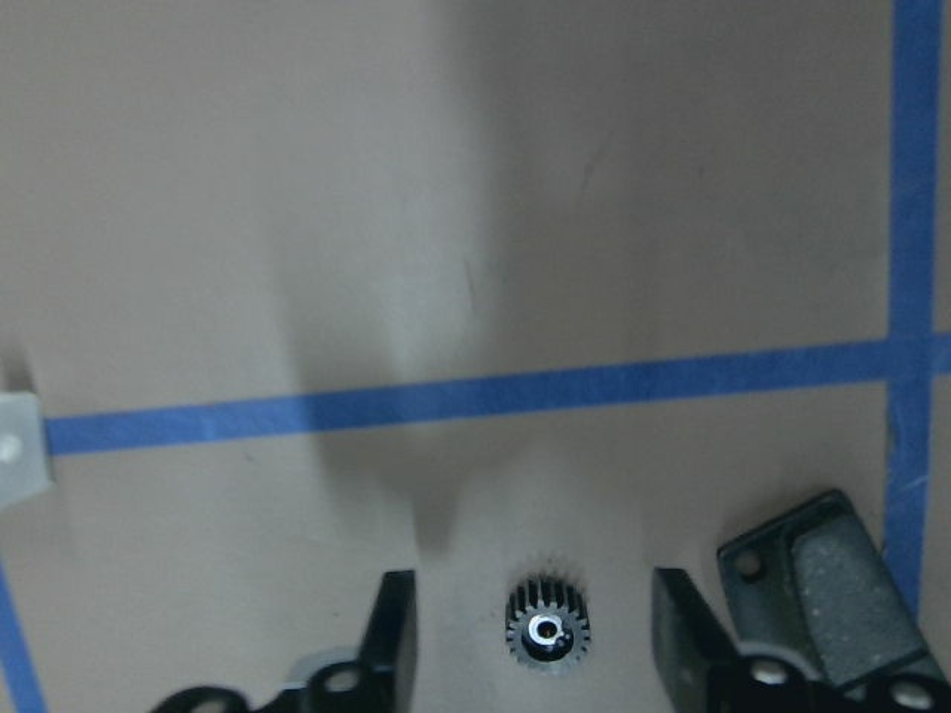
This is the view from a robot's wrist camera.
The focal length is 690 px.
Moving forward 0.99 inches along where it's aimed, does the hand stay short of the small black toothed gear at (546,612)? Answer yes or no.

No.

